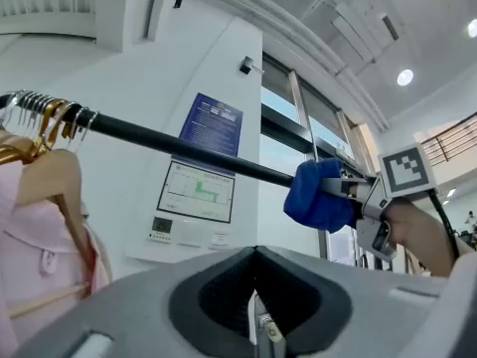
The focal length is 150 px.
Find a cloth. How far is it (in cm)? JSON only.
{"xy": [316, 209], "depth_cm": 25.6}
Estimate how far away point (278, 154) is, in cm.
153.9
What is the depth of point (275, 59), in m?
2.449
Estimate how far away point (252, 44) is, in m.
1.465
